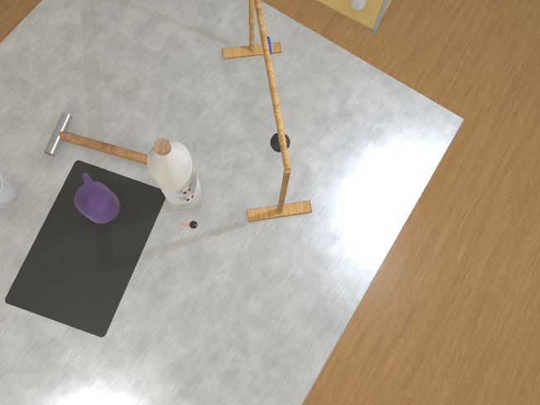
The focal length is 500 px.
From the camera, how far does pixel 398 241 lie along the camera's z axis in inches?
73.73

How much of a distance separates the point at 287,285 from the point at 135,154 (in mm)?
493

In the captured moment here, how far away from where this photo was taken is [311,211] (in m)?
1.24

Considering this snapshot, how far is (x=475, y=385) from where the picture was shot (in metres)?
1.74

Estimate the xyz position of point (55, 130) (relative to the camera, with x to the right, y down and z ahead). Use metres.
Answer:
(-0.532, -0.179, 1.262)

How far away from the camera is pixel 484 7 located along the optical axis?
7.113 ft

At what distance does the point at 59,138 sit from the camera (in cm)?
126.1

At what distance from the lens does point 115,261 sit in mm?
1206

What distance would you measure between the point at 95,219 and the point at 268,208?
40.6 cm

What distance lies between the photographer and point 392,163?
4.245 ft

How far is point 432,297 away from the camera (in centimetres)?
182.1

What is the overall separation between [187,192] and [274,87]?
317mm

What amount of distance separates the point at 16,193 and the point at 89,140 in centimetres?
21.3

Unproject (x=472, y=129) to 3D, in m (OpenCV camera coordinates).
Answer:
(0.828, -0.297, 2.006)

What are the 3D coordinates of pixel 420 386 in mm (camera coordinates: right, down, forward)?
(526, 639, 1739)

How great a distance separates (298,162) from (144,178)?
388 millimetres

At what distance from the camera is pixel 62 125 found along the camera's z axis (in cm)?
126.6
